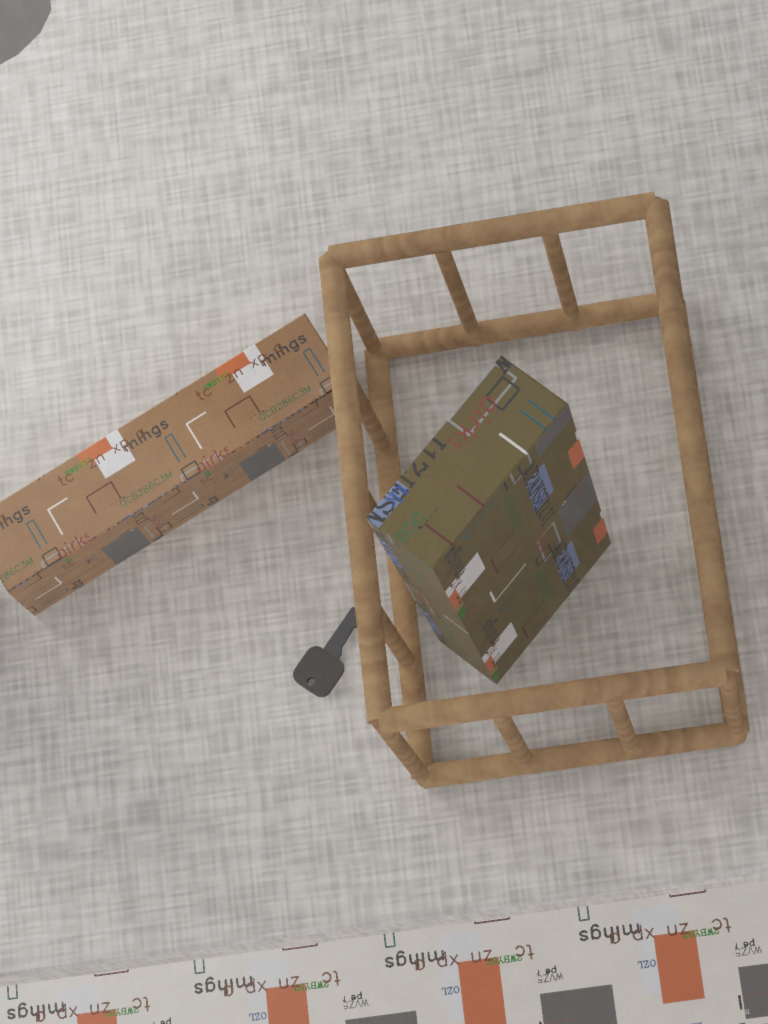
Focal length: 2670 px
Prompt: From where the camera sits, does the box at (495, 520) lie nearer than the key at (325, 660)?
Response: yes

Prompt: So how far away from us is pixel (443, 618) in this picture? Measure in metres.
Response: About 1.19m.

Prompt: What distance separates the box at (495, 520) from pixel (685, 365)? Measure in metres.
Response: That's roughly 0.12m.

